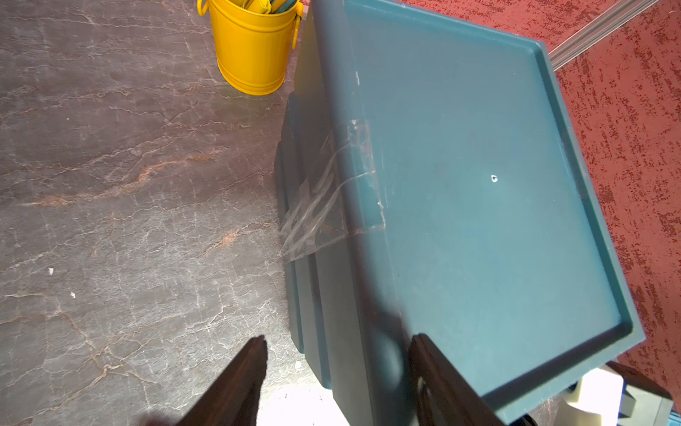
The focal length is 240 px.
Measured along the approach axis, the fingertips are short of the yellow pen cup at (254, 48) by twenty-five centimetres.
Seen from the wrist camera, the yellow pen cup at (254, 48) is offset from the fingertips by nine centimetres to the left.
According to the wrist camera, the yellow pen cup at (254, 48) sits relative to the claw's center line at twelve centimetres up.
